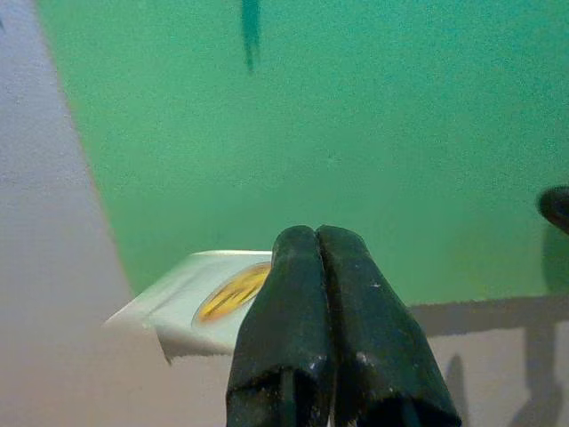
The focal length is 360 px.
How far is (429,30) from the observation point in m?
0.170

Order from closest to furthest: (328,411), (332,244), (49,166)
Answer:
1. (328,411)
2. (332,244)
3. (49,166)

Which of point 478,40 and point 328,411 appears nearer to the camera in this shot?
point 328,411

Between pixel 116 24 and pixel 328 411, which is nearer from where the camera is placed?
pixel 328 411

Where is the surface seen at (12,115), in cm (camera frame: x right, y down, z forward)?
(-14.0, -5.0, 18.3)

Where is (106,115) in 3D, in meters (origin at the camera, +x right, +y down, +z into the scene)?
(-0.091, -0.049, 0.181)

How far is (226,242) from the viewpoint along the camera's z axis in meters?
0.226

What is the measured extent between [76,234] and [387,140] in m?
0.195

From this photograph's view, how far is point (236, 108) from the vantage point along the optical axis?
7.20 inches

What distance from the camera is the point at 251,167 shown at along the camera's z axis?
7.90 inches

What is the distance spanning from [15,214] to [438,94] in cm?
25.0

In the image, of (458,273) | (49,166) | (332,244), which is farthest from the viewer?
(458,273)

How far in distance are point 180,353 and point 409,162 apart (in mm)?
230

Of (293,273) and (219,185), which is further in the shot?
(219,185)

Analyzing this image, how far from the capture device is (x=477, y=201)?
224 millimetres

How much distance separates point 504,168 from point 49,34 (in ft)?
0.805

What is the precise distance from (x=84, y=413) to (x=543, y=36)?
17.39 inches

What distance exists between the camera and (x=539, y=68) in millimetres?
183

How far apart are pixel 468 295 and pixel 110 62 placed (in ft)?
0.894

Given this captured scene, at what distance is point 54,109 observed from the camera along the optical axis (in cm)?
18.4

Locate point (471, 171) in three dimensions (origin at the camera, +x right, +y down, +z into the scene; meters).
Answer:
(0.108, -0.025, 0.212)

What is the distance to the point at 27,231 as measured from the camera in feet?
0.728

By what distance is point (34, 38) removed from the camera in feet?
0.544
